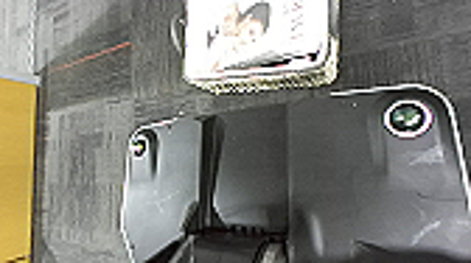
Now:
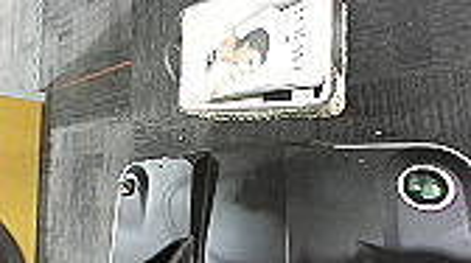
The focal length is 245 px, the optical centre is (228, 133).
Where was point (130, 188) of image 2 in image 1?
[142, 148]
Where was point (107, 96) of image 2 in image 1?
[107, 76]
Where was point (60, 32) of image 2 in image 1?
[55, 15]
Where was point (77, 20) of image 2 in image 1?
[73, 3]
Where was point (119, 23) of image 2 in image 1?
[118, 4]
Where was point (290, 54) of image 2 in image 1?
[290, 23]
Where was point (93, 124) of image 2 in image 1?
[92, 104]
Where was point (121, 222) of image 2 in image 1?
[133, 180]
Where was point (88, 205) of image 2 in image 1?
[87, 184]
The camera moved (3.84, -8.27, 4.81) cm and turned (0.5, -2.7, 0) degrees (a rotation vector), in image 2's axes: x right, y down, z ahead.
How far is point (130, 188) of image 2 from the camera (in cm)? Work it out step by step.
In image 1: (142, 148)
Lens distortion: small
With the camera's turn undone = (142, 148) rotated by (-0.5, 2.7, 0) degrees = (155, 150)
Shift in y = 150 − 188 = -38 px
Pixels from centre = 150 − 133 = 17 px
Depth = (focal length × move down − pixels from centre × move ahead) / shift = (245 × (-8.27) − 17 × 4.81) / (-38) = (-2026.15 − 81.77) / (-38) = -2107.92 / (-38) = 55.5 cm
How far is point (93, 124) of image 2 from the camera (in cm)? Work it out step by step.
In image 1: (92, 104)
Lens distortion: small
With the camera's turn undone = (92, 104) rotated by (-0.5, 2.7, 0) degrees = (107, 107)
Shift in y = 107 − 124 = -17 px
Pixels from centre = 107 − 133 = -26 px
Depth = (focal length × move down − pixels from centre × move ahead) / shift = (245 × (-8.27) − (-26) × 4.81) / (-17) = (-2026.15 − (-125.06)) / (-17) = -1901.09 / (-17) = 111.8 cm
